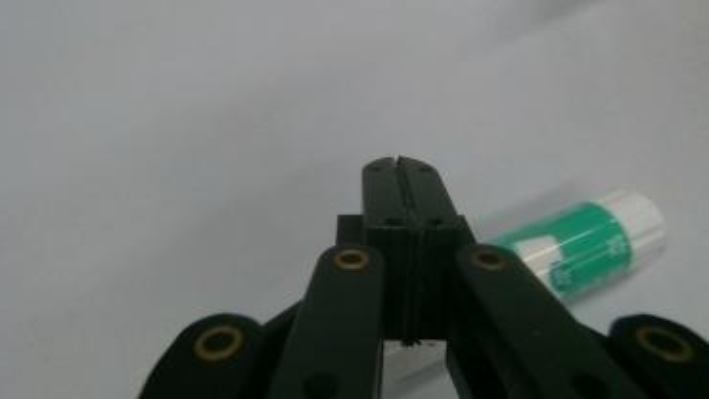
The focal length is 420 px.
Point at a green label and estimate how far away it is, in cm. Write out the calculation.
Location: (573, 248)
Opposite edges: (550, 217), (580, 288)
Size in the image = sqrt((580 - 550)^2 + (288 - 217)^2) = 77 px
Actual size ≈ 2.4 cm
Depth = focal length * actual size / size in the image = 420 * 2.4 / 77 = 13.1 cm
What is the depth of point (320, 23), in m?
0.201
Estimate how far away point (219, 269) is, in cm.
14.3
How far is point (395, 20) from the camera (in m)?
0.204
